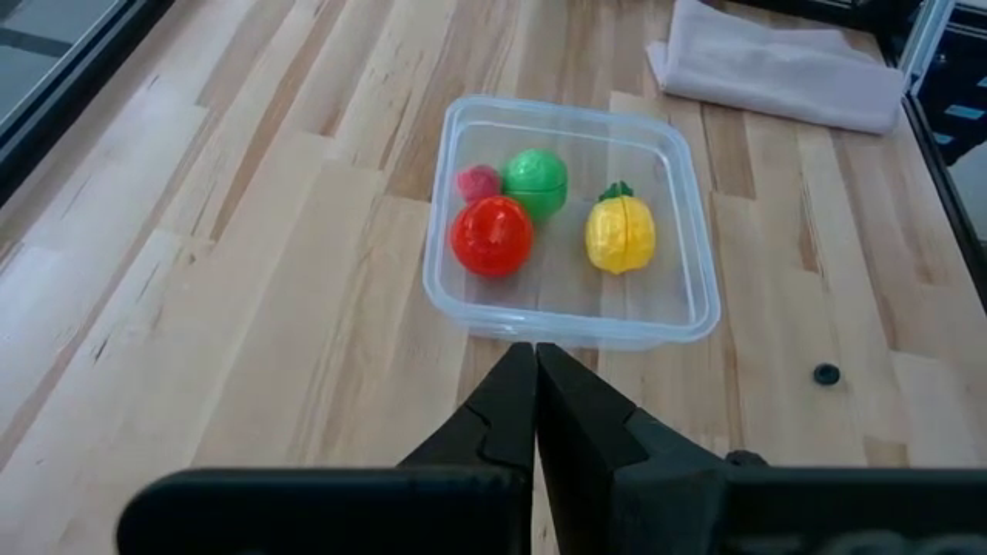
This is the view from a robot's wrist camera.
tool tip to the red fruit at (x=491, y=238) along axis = 21.9 cm
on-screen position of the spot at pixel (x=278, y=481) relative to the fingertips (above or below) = below
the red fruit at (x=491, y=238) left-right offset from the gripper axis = 1.5 cm left
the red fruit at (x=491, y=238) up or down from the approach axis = down
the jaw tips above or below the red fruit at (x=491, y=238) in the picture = below
